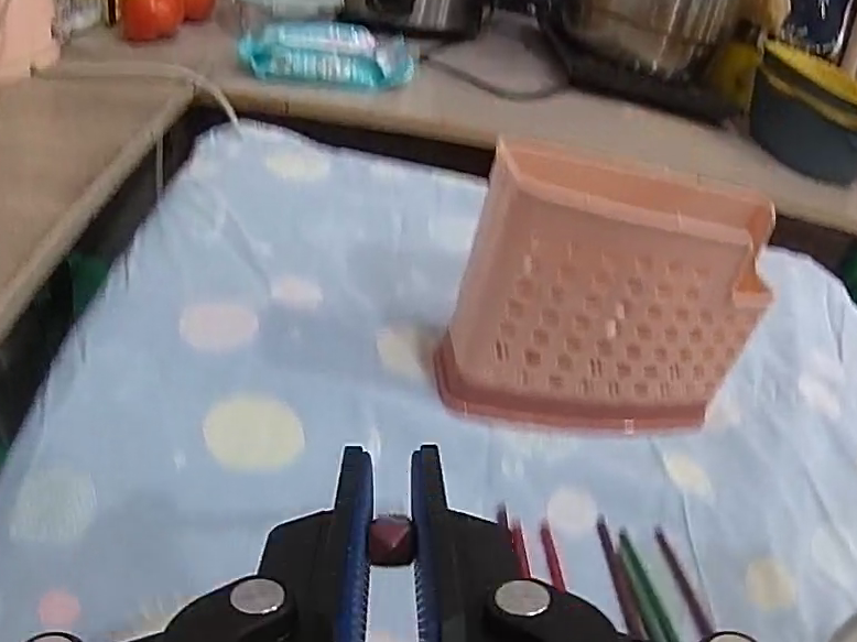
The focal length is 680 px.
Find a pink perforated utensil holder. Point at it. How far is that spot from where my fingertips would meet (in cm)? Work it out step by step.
Where the fingertips would meet: at (389, 464), depth ≈ 13.1 cm
Pink perforated utensil holder: at (611, 296), depth ≈ 34.1 cm
Ahead = object depth − fingertip depth = 34.1 − 13.1 = 21.0 cm
Right of the fingertips ≈ 11.5 cm
Down from the fingertips ≈ -3.0 cm
Total distance = √(ahead² + right² + down²) = √(21.0² + 11.5² + (-3.0)²) = 24.1 cm
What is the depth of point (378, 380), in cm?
39.2
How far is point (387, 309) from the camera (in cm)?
44.9
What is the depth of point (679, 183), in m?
0.37
